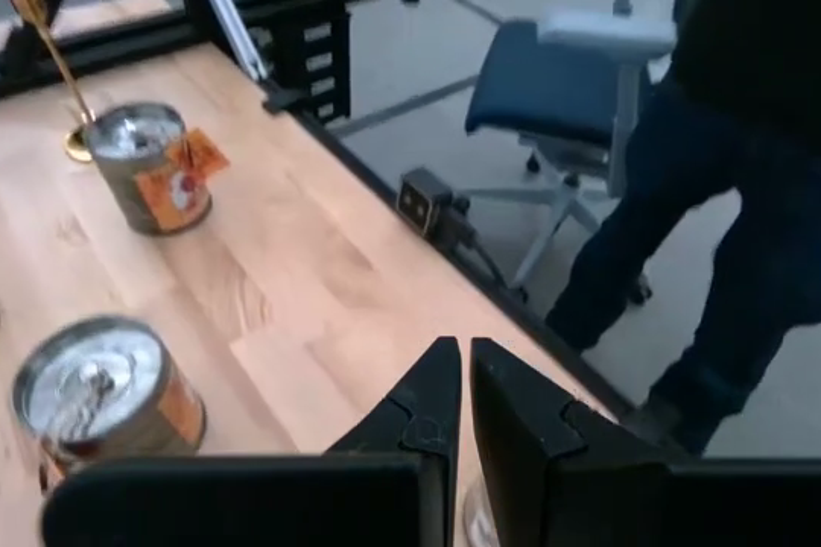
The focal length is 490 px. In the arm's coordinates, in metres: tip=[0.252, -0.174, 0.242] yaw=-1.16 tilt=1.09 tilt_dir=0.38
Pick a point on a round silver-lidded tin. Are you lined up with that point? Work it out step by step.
Round silver-lidded tin: at (133, 131)
Spot straight below the gripper: below the image
Offset right in the image ≈ -0.240 m
Offset up in the image ≈ 0.295 m
Image right, in the arm's axes = (cos(yaw), sin(yaw)) = (cos(-1.16), sin(-1.16)) = (0.399, -0.917)
Image up, in the arm's axes = (-sin(yaw), cos(yaw)) = (0.917, 0.399)
Move = offset right · image right + offset up · image up = -0.240 · (0.399, -0.917) + 0.295 · (0.917, 0.399) = (0.175, 0.338) m
Target = tip + move = (0.252, -0.174) + (0.175, 0.338) = (0.427, 0.164) m
Distance to move = √(0.175² + 0.338²) = 0.381 m
Lined up (within 0.02 m)? 0.381 ≥ 0.02, so no
